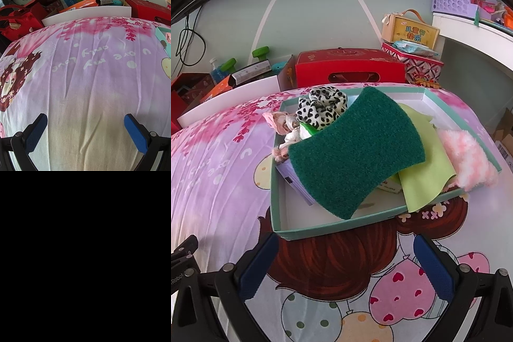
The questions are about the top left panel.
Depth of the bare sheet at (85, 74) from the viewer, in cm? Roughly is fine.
16 cm
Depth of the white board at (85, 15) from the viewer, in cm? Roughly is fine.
31 cm
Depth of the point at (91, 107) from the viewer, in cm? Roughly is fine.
13 cm
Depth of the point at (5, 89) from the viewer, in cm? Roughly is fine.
20 cm
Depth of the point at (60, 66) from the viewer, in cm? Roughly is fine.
19 cm
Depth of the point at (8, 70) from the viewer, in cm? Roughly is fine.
24 cm
